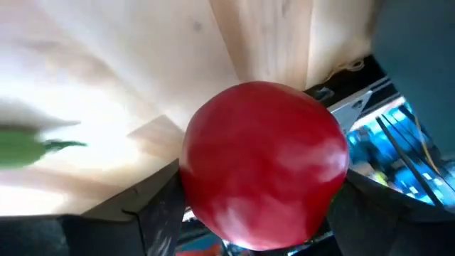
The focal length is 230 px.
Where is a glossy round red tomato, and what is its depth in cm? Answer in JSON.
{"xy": [264, 165], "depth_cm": 7.3}
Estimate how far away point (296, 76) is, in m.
0.149
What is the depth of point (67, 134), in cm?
10.7
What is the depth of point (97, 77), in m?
0.089
